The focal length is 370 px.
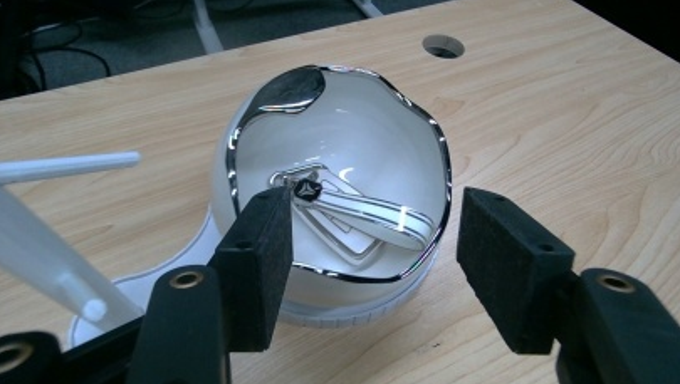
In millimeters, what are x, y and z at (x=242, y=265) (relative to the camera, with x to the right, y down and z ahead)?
(-19, 14, 71)

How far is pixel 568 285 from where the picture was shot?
2.77 inches

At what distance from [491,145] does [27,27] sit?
6.410 ft

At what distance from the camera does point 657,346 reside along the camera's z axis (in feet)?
0.166

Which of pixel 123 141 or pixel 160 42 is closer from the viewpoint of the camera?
pixel 123 141

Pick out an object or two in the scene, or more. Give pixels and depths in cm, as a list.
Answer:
- shell [346,161]: 25.1 cm

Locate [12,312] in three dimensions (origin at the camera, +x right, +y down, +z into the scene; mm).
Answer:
(-200, 74, 221)

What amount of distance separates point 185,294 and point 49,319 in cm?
22.6

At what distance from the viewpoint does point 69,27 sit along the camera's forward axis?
1.549 metres

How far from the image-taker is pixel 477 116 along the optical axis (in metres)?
0.355

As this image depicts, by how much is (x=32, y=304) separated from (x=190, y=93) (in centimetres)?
21.2

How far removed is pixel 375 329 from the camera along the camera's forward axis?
0.752 feet

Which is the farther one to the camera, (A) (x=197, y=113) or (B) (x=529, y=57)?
(B) (x=529, y=57)

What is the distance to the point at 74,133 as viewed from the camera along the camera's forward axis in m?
0.310

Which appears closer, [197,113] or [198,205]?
[198,205]

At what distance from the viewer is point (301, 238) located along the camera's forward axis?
232mm

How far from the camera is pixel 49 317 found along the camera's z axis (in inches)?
8.68

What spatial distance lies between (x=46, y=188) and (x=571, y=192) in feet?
1.379
